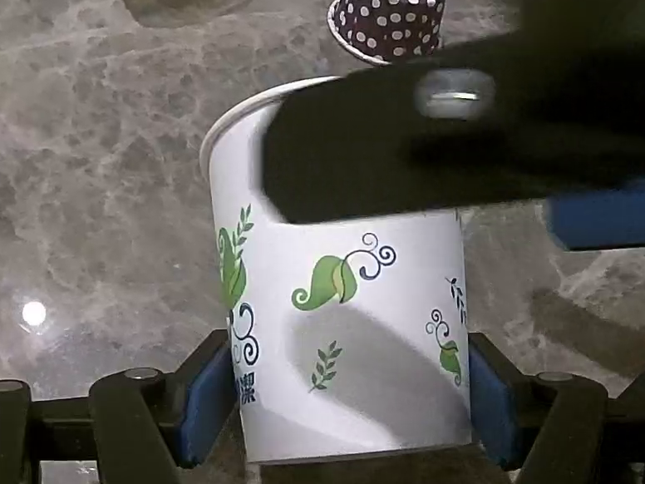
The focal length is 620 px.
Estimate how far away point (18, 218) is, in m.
0.175
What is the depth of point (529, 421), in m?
0.100
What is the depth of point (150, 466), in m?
0.074
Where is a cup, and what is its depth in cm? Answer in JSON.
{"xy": [347, 323], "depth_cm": 12.0}
